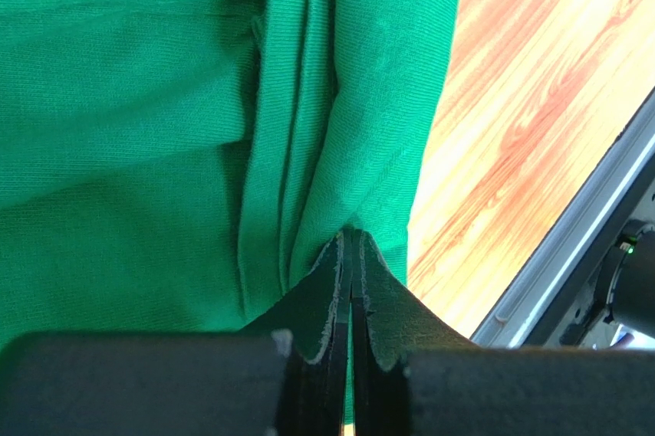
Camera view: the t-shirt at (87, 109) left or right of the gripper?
Left!
